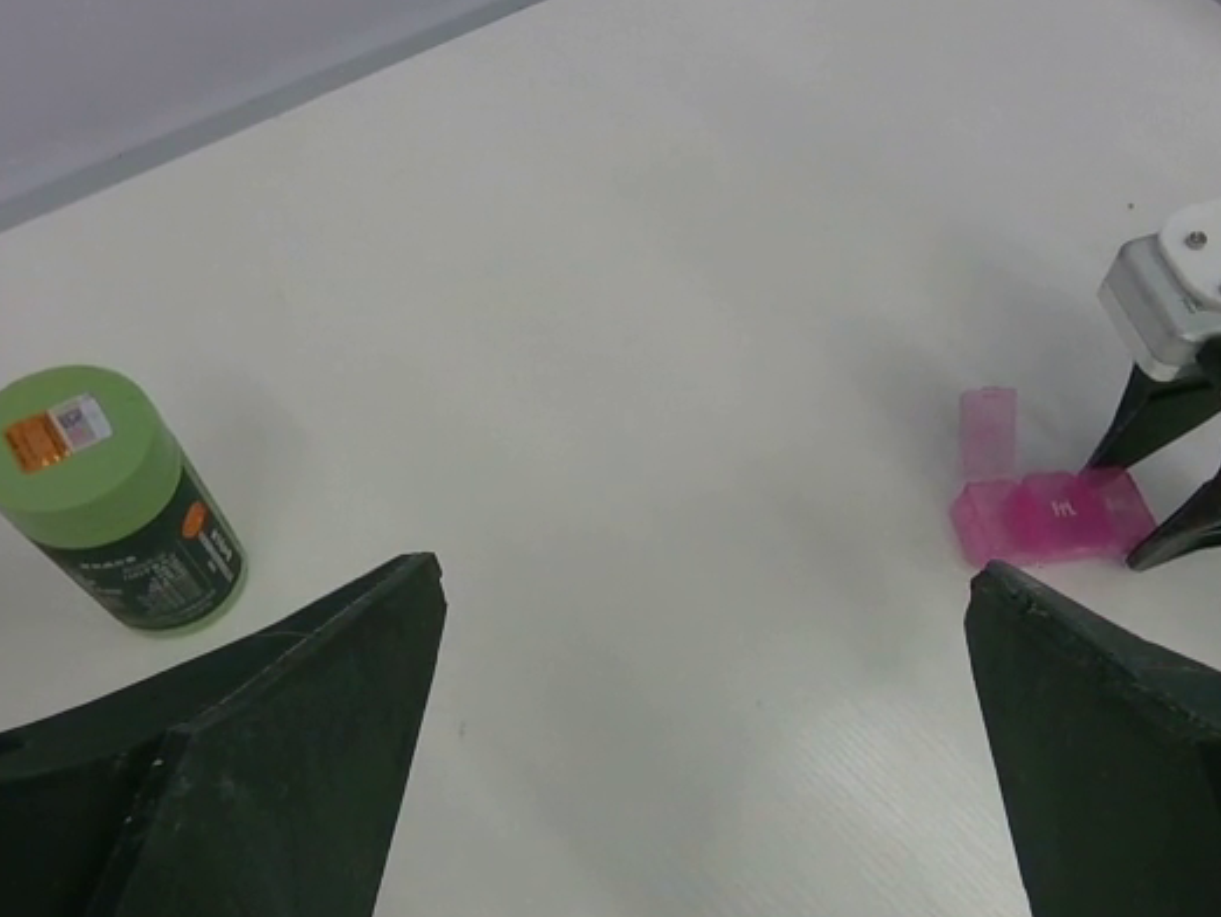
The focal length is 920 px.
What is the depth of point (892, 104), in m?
0.56
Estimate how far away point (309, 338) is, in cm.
41.1
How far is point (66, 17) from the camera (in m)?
0.39
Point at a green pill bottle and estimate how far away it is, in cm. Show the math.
Position in the image: (69, 452)
Edges: (53, 558), (173, 437)
Size in pixels = √((173 − 53)² + (558 − 437)²) = 170 px
True size ≈ 5.0 cm
Distance from the camera = focal length × true size ÷ size in pixels = 920 × 5.0 ÷ 170 = 27.1 cm
